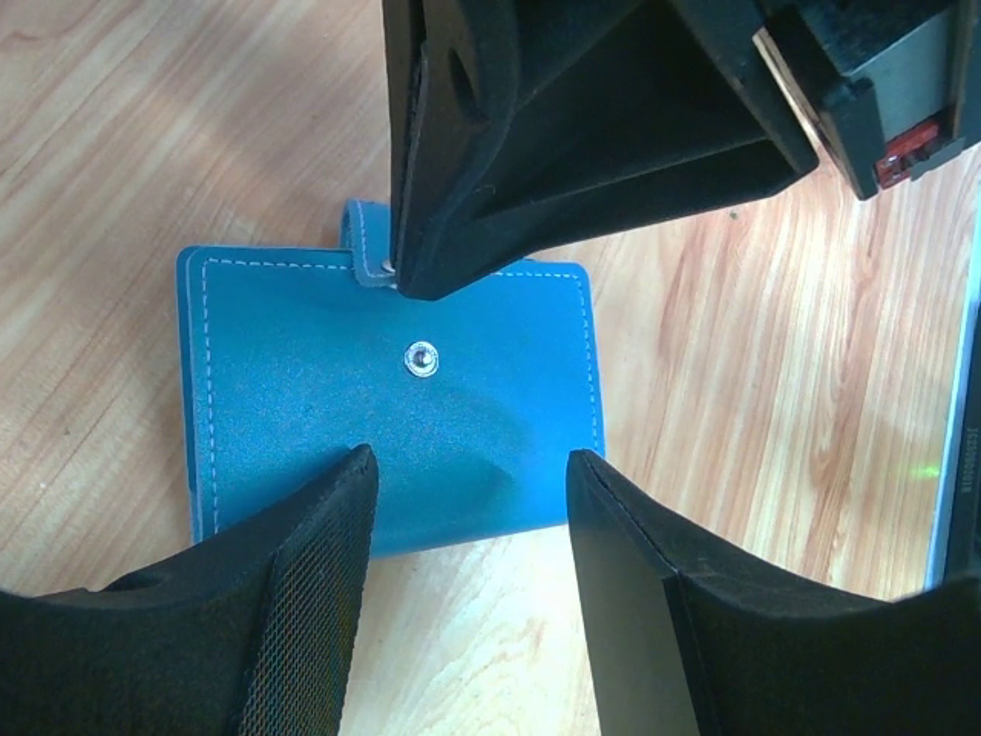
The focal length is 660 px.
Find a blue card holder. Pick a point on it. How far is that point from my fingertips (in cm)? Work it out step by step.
Where the fingertips would meet: at (465, 457), depth: about 14.9 cm
Blue card holder: at (301, 330), depth: about 14.8 cm
Ahead = object depth - fingertip depth = 14.8 - 14.9 = -0.1 cm
Right of the fingertips: about -3.7 cm
Down from the fingertips: about -2.8 cm
Distance = sqrt(ahead^2 + right^2 + down^2) = sqrt((-0.1)^2 + (-3.7)^2 + (-2.8)^2) = 4.6 cm
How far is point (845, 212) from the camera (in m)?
0.298
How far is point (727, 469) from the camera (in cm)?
23.4
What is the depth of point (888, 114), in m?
0.072
